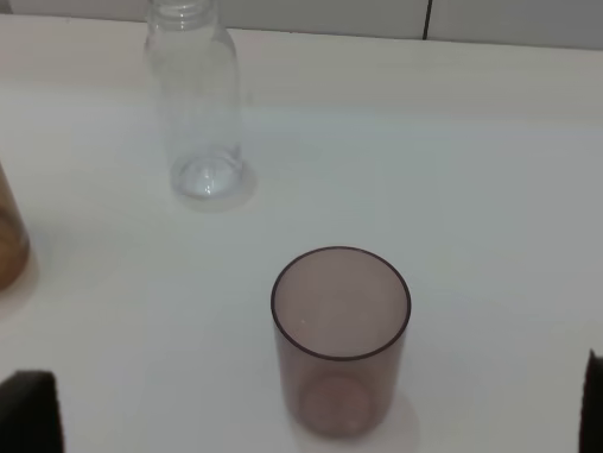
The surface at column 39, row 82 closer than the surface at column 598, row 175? Nope.
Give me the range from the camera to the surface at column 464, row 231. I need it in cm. Maybe 49.8 centimetres.
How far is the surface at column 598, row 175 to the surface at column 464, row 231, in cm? They're about 12.2 centimetres apart.
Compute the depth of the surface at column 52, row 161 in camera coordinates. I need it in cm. It's 54.9 centimetres away.
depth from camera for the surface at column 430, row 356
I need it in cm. It's roughly 42.9 centimetres from the lens.
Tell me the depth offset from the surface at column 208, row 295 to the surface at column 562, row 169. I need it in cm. Estimated 8.2 centimetres.
